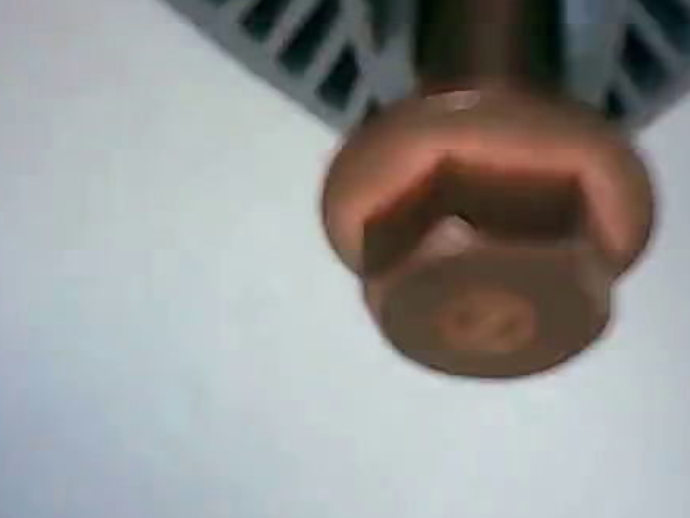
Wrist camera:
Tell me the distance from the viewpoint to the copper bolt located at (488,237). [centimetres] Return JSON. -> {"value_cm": 6.5}
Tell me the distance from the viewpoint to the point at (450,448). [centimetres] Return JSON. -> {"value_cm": 26.6}
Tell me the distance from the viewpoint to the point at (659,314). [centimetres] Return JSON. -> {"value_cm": 25.1}
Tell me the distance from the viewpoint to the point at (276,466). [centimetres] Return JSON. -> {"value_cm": 27.5}
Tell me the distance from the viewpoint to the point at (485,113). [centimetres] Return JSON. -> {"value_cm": 6.8}
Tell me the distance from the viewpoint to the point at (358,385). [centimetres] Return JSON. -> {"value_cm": 26.8}
